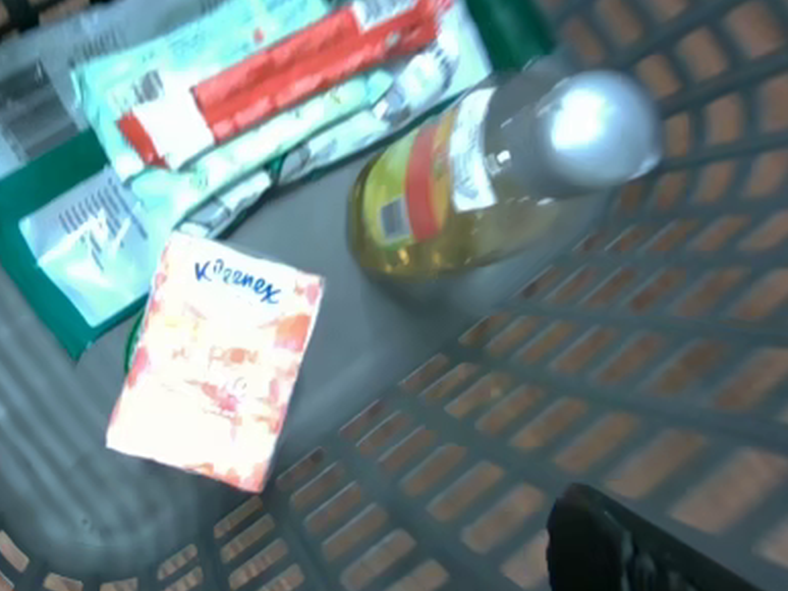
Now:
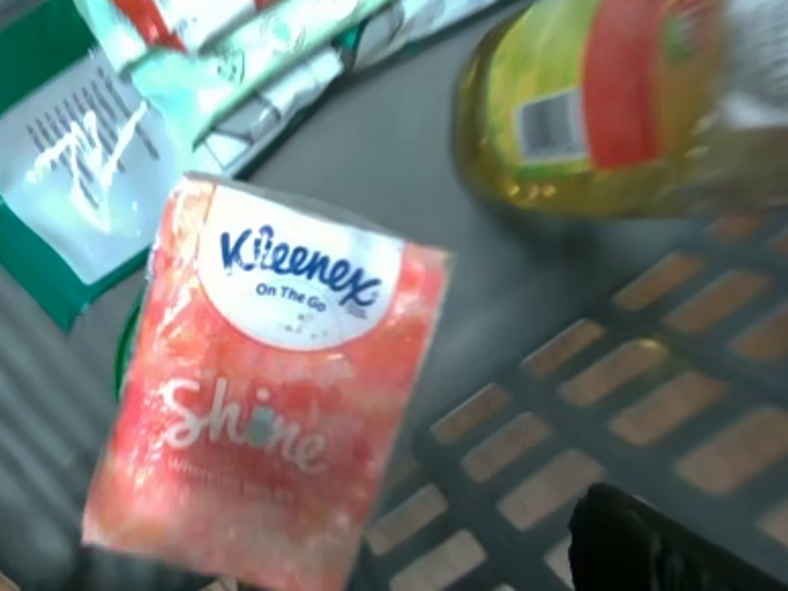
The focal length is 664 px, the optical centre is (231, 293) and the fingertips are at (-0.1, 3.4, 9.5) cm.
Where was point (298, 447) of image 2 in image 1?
[237, 385]
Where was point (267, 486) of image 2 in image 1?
[219, 408]
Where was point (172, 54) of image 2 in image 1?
[160, 170]
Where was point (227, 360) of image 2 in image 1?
[197, 333]
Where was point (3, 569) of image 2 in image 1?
[16, 543]
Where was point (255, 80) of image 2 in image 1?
[214, 189]
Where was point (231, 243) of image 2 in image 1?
[200, 268]
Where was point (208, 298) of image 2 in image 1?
[187, 298]
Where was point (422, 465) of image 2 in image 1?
[330, 452]
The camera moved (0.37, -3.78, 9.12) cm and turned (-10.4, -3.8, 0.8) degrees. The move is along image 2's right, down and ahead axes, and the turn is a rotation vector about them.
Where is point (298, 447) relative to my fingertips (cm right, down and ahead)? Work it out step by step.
Same point in image 1: (237, 385)
Lens distortion: small
Corrected for the turn = (237, 385) rotated by (10.4, 3.8, -0.8) degrees = (281, 264)
Shift in y = 264 - 447 = -183 px
Pixels from centre = 264 - 293 = -29 px
Depth = (focal length × move down - pixels from centre × move ahead) / shift = (664 × (-3.78) - (-29) × 9.12) / (-183) = (-2509.92 - (-264.48)) / (-183) = -2245.44 / (-183) = 12.3 cm
Right of the camera = (x - centre x) × depth / focal length = (298 - 231) × 12.3 / 664 = 1.2 cm
Down from the camera = (y - centre y) × depth / focal length = (447 - 293) × 12.3 / 664 = 2.9 cm
Offset = (right, down, depth) - fingertips = (1.2, 2.9, 12.3) - (-0.1, 3.4, 9.5) = (1.3, -0.5, 2.8) cm
Between the fingers? no
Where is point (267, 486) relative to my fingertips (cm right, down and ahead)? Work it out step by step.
Same point in image 1: (219, 408)
Lens distortion: small
Corrected for the turn = (219, 408) rotated by (10.4, 3.8, -0.8) degrees = (264, 286)
Shift in y = 286 - 486 = -200 px
Pixels from centre = 286 - 293 = -7 px
Depth = (focal length × move down - pixels from centre × move ahead) / shift = (664 × (-3.78) - (-7) × 9.12) / (-200) = (-2509.92 - (-63.84)) / (-200) = -2446.08 / (-200) = 12.2 cm
Right of the camera = (x - centre x) × depth / focal length = (267 - 231) × 12.2 / 664 = 0.7 cm
Down from the camera = (y - centre y) × depth / focal length = (486 - 293) × 12.2 / 664 = 3.5 cm
Offset = (right, down, depth) - fingertips = (0.7, 3.5, 12.2) - (-0.1, 3.4, 9.5) = (0.8, 0.1, 2.7) cm
Between the fingers? no
